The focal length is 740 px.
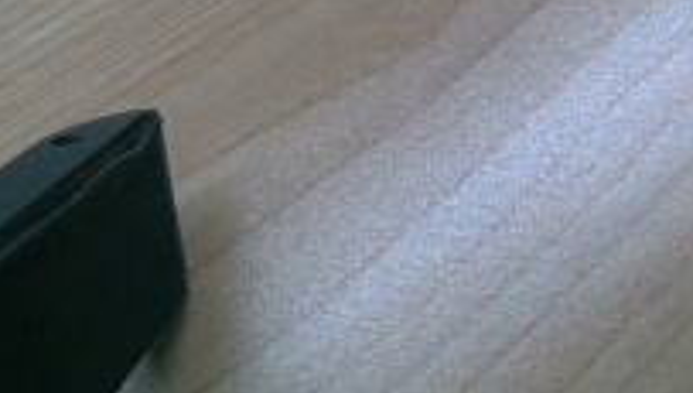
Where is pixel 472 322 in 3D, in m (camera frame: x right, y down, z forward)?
(0.016, 0.016, 0.094)

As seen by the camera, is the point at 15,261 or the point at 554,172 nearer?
the point at 15,261

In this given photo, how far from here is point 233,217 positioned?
0.343ft

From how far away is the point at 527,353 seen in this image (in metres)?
0.092

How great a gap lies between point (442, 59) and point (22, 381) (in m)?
0.066

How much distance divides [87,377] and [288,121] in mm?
45

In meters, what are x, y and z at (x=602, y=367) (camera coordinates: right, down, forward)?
(0.032, 0.021, 0.089)

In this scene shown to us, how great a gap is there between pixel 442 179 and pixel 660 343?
0.117ft

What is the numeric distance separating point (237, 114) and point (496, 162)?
0.123 ft

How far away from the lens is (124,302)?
8.0cm

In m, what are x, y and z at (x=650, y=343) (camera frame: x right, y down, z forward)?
(0.038, 0.019, 0.089)

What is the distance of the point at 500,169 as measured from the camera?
0.329ft

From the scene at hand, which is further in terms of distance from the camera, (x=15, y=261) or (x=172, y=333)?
(x=172, y=333)

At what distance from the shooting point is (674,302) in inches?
3.55

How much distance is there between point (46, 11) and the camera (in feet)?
0.396

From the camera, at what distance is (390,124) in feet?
0.345

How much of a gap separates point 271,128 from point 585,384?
0.055 m

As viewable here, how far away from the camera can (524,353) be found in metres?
0.092

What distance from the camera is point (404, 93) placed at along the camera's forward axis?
106mm

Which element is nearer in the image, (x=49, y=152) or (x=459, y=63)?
(x=49, y=152)

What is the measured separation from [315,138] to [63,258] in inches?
1.67
